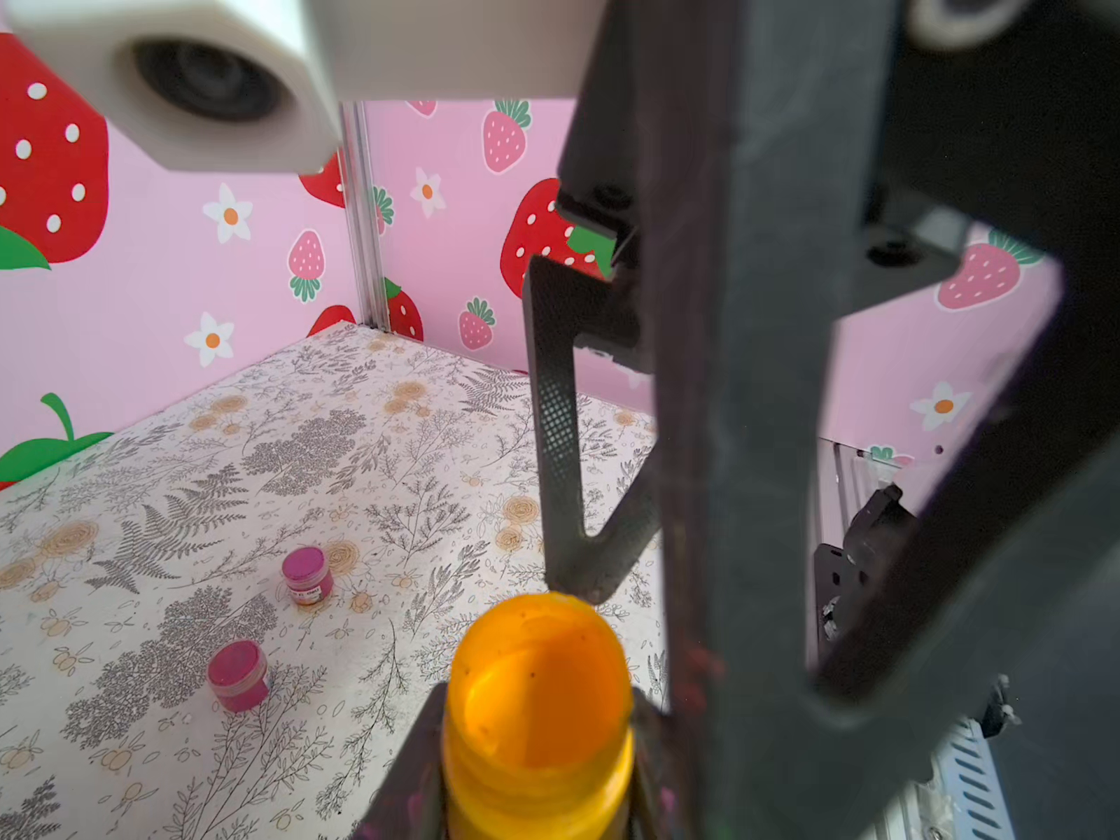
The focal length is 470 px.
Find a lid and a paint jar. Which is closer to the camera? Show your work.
Lid: pixel (304, 564), depth ≈ 38.1 cm
Paint jar: pixel (239, 669), depth ≈ 31.4 cm
Comparison: 31.4 < 38.1
Answer: paint jar
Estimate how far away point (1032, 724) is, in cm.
36.1
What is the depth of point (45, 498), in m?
0.455
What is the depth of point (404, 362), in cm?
69.9
